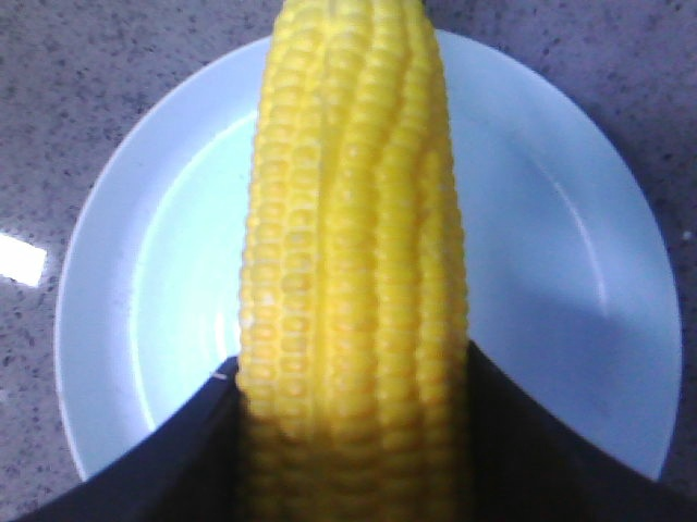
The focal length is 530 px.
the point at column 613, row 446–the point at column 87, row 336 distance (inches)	6.6
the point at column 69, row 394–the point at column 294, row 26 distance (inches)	5.6
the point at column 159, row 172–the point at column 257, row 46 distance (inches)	2.2
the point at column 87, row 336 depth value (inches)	7.3
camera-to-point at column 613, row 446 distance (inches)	5.8
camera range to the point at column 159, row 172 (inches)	7.5
